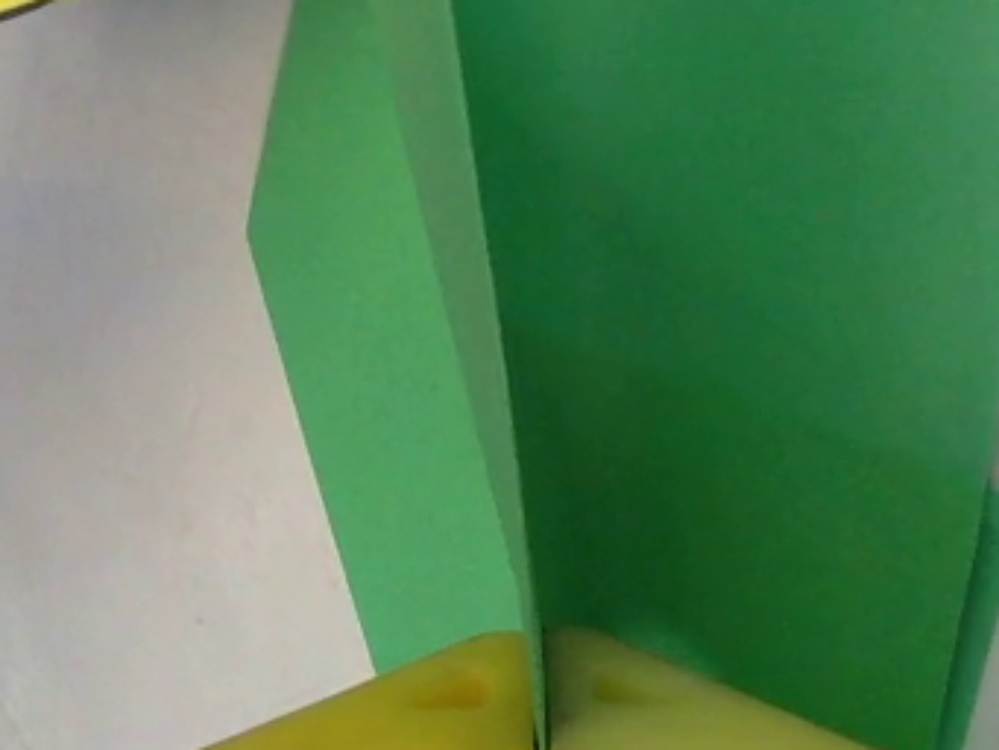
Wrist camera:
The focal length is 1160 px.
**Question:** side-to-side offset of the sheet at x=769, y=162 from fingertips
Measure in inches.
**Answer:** right by 0.8 inches

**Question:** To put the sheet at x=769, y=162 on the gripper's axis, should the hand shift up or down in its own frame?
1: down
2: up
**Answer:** 2

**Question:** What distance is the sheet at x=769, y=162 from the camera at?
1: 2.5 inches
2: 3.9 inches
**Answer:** 2

